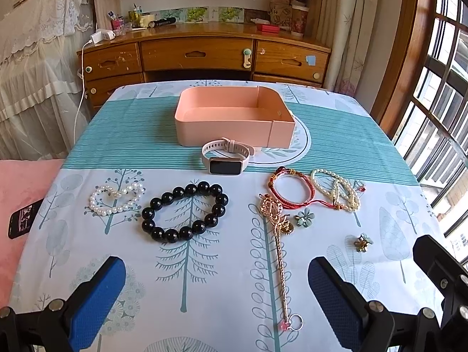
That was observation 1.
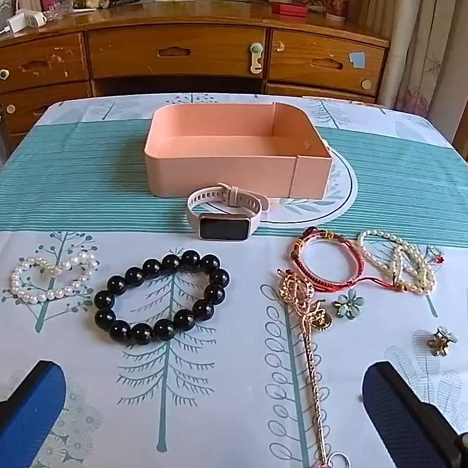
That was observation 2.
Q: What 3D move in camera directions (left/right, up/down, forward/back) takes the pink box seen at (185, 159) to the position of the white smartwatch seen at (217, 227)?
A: 2.9 cm to the right; 6.3 cm down; 1.5 cm back
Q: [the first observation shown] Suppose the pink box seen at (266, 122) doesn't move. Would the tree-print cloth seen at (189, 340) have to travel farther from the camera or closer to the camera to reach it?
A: Farther
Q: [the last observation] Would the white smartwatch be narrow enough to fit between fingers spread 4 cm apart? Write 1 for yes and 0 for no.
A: 0
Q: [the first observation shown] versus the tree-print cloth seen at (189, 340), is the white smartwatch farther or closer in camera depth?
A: Farther
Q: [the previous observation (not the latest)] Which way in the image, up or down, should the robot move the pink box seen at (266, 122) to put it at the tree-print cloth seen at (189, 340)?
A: Down
